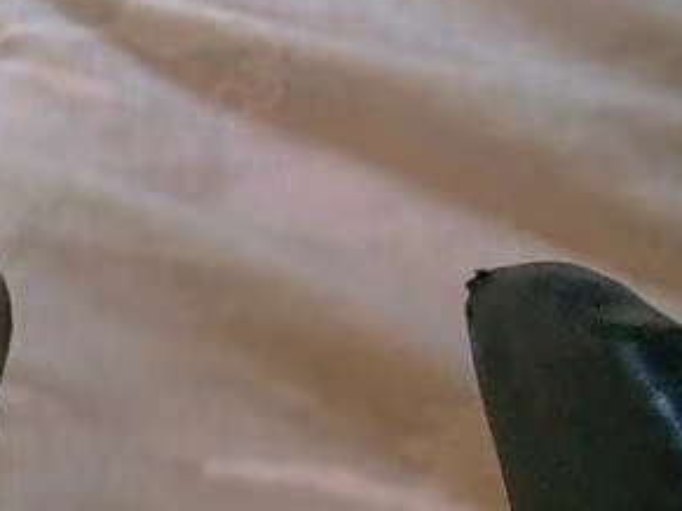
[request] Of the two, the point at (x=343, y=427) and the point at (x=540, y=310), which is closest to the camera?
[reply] The point at (x=540, y=310).
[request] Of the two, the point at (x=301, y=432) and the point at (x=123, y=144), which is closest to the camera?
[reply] The point at (x=301, y=432).
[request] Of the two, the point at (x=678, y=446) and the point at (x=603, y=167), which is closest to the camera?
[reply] The point at (x=678, y=446).
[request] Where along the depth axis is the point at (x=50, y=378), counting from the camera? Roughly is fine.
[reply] About 21 centimeters.
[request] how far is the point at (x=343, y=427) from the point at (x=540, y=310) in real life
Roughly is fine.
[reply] About 13 centimeters.
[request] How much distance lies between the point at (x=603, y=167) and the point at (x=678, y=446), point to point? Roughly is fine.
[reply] About 22 centimeters.
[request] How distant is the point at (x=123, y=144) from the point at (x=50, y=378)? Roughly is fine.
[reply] About 8 centimeters.
